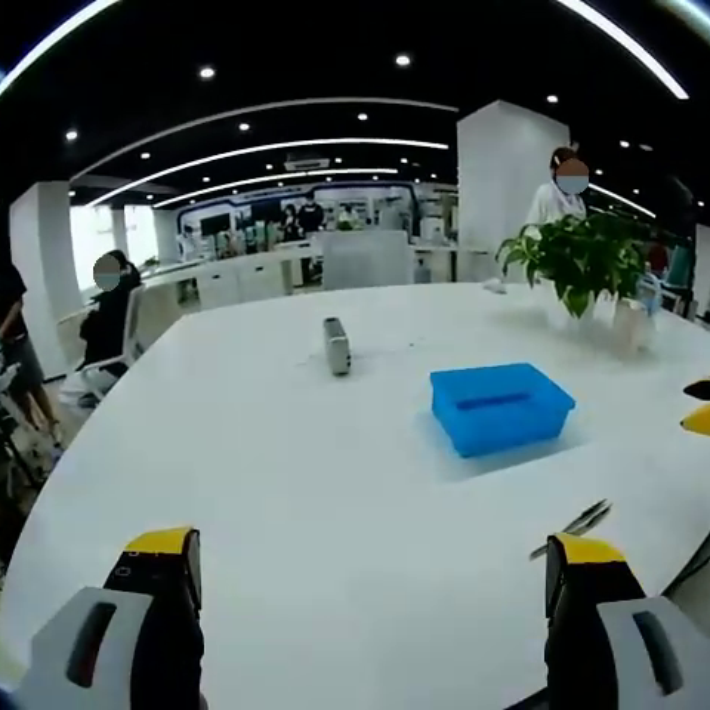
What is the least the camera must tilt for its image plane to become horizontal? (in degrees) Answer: approx. 65°
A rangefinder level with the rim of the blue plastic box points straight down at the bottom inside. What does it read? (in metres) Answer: approx. 0.050 m
